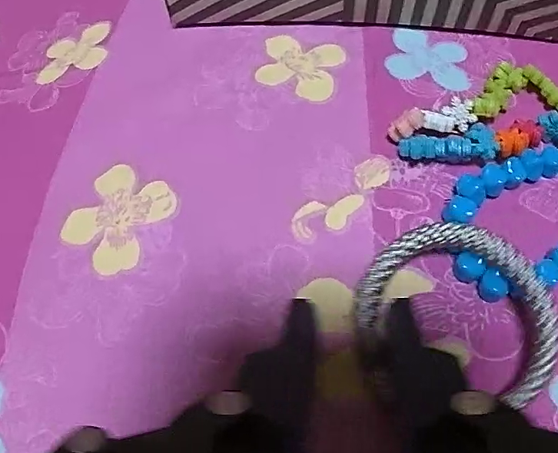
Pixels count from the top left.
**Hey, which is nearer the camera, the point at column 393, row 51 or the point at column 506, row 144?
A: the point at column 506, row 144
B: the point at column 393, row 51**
A: the point at column 506, row 144

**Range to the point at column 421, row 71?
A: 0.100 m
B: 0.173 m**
B: 0.173 m

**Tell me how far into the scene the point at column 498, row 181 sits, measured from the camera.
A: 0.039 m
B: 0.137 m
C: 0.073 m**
B: 0.137 m

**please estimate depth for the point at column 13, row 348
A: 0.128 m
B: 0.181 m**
A: 0.128 m

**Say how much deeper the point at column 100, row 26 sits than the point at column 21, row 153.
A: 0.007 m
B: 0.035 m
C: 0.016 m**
B: 0.035 m

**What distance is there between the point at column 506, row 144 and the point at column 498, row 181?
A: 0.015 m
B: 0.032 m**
A: 0.015 m

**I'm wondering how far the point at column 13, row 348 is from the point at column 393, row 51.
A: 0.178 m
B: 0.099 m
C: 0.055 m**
A: 0.178 m

